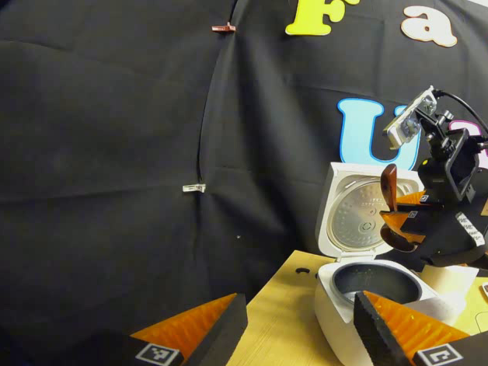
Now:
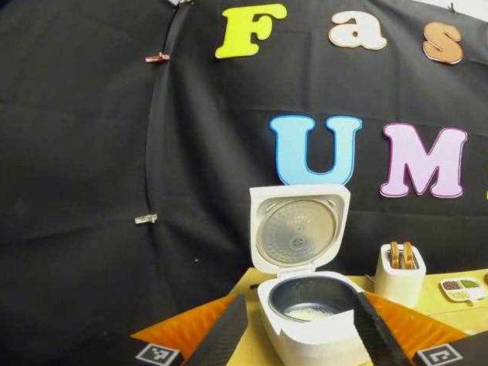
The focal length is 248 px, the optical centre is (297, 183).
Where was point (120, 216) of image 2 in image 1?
[167, 182]
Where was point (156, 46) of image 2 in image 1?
[223, 16]
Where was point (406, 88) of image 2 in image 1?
[473, 87]
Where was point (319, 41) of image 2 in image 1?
[392, 31]
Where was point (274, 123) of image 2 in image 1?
[342, 105]
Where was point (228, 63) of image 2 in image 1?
[297, 40]
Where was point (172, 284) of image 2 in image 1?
[207, 259]
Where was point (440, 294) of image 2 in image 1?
[482, 296]
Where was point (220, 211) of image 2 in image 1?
[274, 188]
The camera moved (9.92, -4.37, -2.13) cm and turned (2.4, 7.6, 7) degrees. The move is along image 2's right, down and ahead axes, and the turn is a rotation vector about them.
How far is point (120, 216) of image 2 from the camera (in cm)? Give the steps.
Same point in image 1: (167, 182)
Lens distortion: too large to triangulate
Depth by eye ≈ 72.4 cm
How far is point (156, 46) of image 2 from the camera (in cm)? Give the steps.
Same point in image 1: (223, 16)
Lens distortion: too large to triangulate
Depth by eye ≈ 79.4 cm
